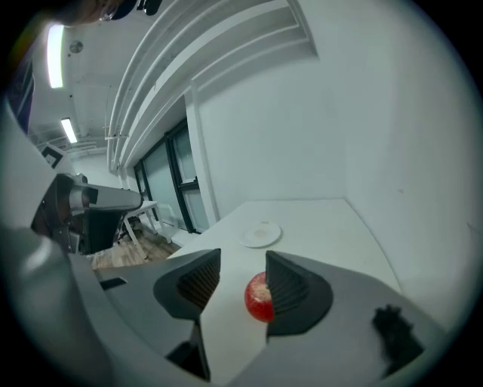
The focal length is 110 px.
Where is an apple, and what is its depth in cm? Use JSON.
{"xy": [259, 298], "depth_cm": 12.5}
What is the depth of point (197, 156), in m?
0.88
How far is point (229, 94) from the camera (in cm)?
63.4
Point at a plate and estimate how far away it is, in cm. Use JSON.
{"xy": [260, 235], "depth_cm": 36.9}
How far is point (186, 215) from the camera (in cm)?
178.2
